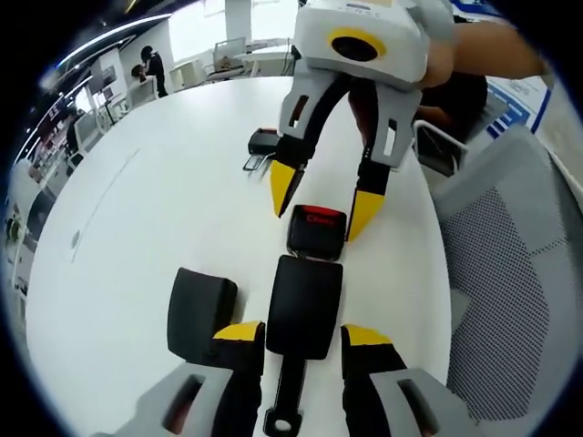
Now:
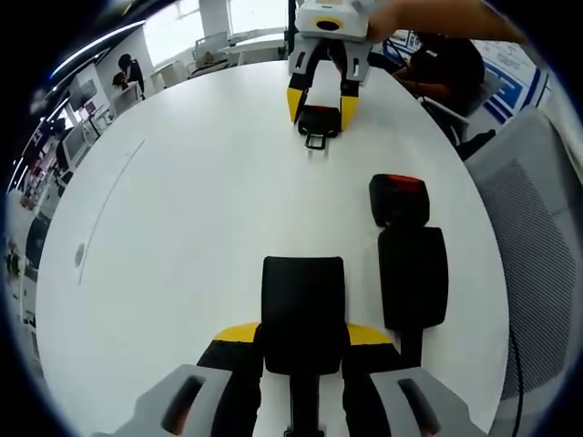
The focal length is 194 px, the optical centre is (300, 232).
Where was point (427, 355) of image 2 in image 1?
[312, 387]
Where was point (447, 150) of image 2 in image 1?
[412, 179]
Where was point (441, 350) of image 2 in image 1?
[331, 387]
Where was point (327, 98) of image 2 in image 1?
hidden
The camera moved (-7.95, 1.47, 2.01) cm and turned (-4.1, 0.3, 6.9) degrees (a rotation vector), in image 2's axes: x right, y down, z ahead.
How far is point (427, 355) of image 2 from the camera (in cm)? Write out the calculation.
Same point in image 1: (312, 387)
Lens distortion: too large to triangulate
Estimated depth ≈ 10.8 cm
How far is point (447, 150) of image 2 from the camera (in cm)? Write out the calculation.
Same point in image 1: (412, 179)
Lens distortion: too large to triangulate
Estimated depth ≈ 21.9 cm
